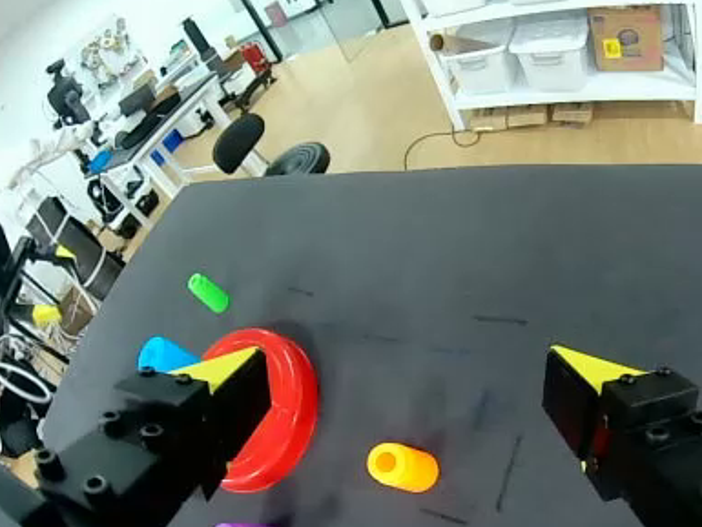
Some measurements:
measured distance pixel (407,418) to the orange cylinder at (403,469) (cm): 7.4
straight-line distance pixel (580,196) to the green cylinder at (205,290) (cm): 43.4
the green cylinder at (205,290) distance from viewpoint (cm): 45.6
